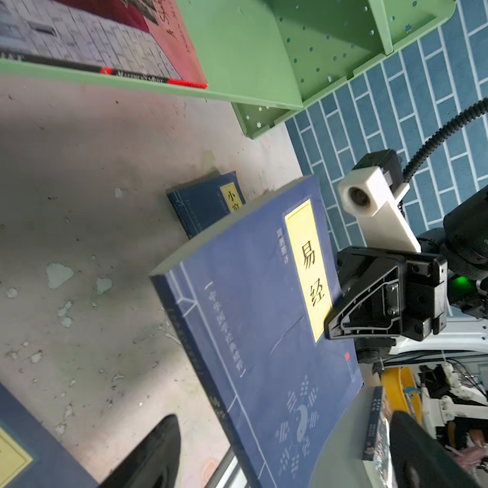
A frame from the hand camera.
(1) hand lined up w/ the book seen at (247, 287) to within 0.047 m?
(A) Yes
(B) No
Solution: A
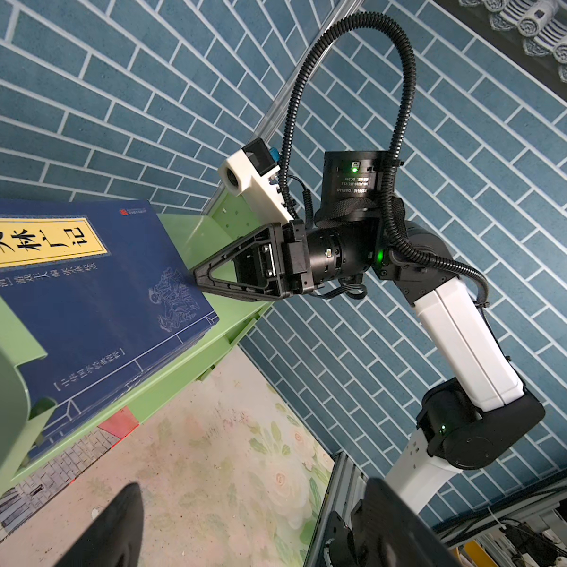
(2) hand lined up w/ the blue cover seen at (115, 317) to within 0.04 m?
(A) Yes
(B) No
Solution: B
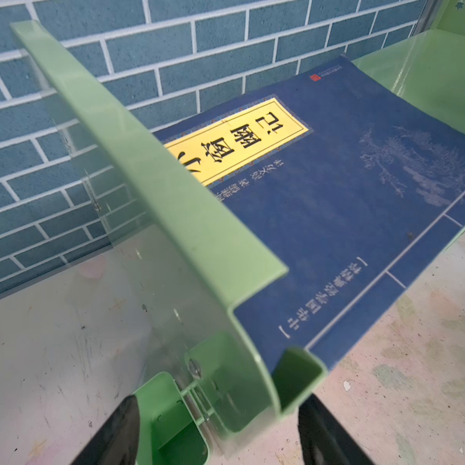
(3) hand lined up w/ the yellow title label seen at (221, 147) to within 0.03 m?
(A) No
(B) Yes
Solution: A
